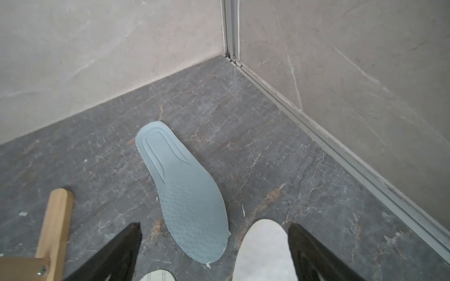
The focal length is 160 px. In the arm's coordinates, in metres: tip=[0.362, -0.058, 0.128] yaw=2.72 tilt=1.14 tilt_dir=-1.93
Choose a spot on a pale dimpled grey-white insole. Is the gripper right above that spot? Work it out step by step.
Pale dimpled grey-white insole: at (193, 205)
Going straight down, the gripper lands at: (230, 252)
Offset right in the image ≈ -0.051 m
Offset up in the image ≈ 0.053 m
Image right, in the arm's axes = (cos(yaw), sin(yaw)) = (cos(2.72), sin(2.72)) = (-0.912, 0.409)
Image up, in the arm's axes = (-sin(yaw), cos(yaw)) = (-0.409, -0.912)
Move = offset right × image right + offset up × image up = -0.051 × (-0.912, 0.409) + 0.053 × (-0.409, -0.912) = (0.025, -0.069) m
Target = tip + move = (0.362, -0.058) + (0.025, -0.069) = (0.387, -0.127) m
Distance to move = √(0.025² + (-0.069)²) = 0.073 m
Lined up (within 0.02 m)? 0.073 ≥ 0.02, so no
